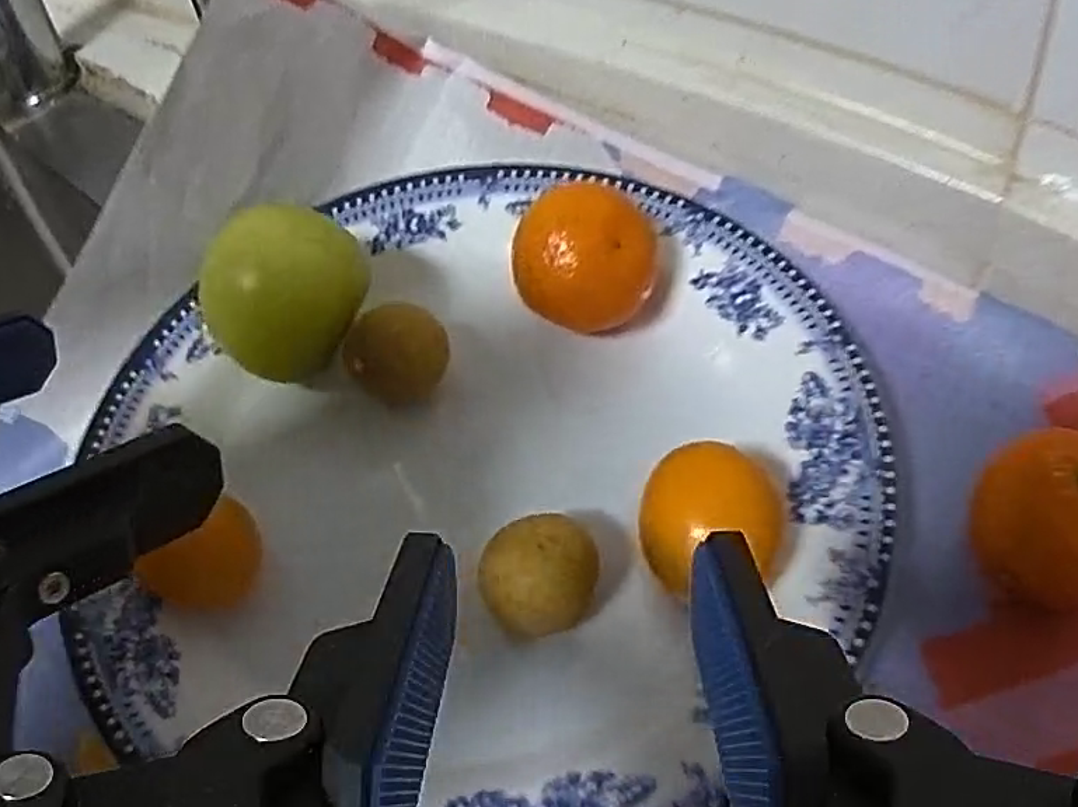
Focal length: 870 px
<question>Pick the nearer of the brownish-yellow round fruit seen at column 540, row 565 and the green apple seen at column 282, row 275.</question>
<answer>brownish-yellow round fruit</answer>
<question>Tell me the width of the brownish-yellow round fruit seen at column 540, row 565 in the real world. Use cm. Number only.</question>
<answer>2.7</answer>
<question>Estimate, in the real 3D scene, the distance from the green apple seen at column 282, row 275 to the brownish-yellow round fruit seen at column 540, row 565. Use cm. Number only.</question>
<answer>10.1</answer>
